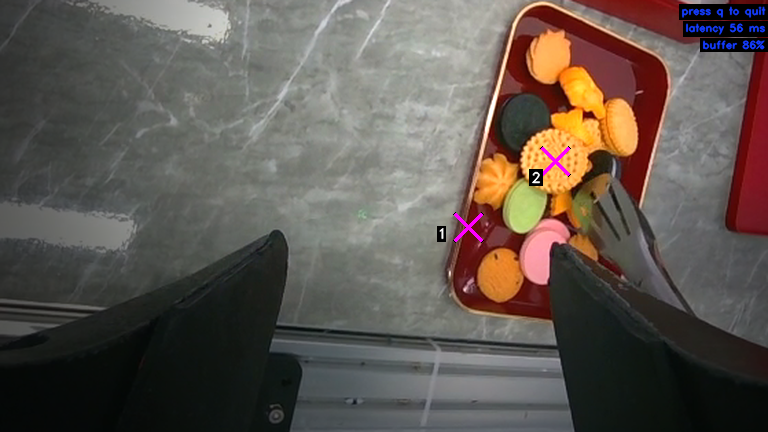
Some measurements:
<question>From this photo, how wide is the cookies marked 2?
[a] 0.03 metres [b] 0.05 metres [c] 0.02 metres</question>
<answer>[b]</answer>
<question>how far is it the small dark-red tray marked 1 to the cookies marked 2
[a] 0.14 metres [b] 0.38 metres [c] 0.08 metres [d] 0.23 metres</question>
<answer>[c]</answer>
